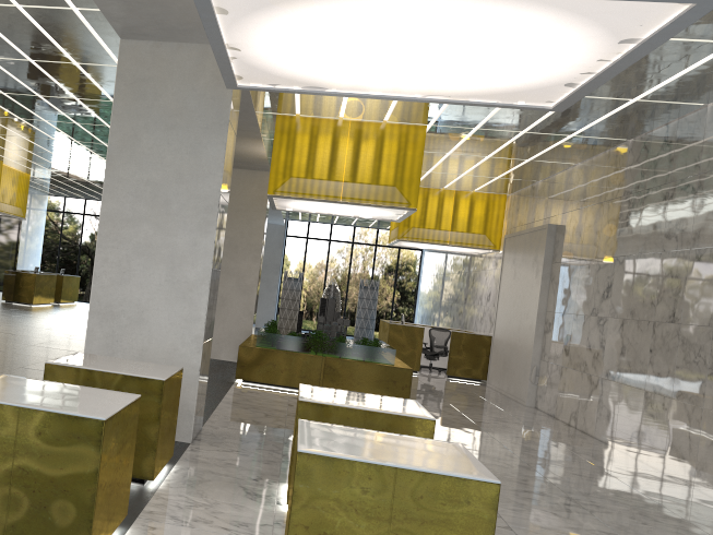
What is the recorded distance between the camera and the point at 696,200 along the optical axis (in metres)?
17.1

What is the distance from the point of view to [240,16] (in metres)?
6.86

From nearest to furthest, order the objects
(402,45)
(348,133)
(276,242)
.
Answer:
(402,45) < (348,133) < (276,242)

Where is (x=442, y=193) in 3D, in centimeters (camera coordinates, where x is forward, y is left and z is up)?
(3156, -255, 232)

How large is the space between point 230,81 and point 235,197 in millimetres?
17413

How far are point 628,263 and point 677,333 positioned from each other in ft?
9.86

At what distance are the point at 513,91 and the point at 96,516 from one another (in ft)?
16.8

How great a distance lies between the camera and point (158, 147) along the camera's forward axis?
12490 millimetres

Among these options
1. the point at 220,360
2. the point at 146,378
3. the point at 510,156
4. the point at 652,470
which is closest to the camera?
the point at 146,378

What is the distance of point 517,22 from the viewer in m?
6.75

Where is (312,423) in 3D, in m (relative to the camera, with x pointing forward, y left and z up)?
(7.87, 0.36, -1.27)

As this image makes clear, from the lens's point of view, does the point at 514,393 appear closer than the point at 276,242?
Yes

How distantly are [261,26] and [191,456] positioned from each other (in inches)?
243

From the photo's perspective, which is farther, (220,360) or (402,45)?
(220,360)

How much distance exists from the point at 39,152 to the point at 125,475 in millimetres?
25501

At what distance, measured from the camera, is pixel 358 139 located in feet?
67.4

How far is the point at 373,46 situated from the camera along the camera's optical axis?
24.7 feet

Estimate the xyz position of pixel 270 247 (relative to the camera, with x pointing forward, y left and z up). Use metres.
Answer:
(48.64, 4.31, 1.04)

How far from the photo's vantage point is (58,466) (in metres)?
6.38

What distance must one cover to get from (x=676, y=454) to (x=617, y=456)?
1673mm

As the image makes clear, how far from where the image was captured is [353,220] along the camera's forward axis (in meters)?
47.7

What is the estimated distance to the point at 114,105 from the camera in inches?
491

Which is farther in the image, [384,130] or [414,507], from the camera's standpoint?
[384,130]
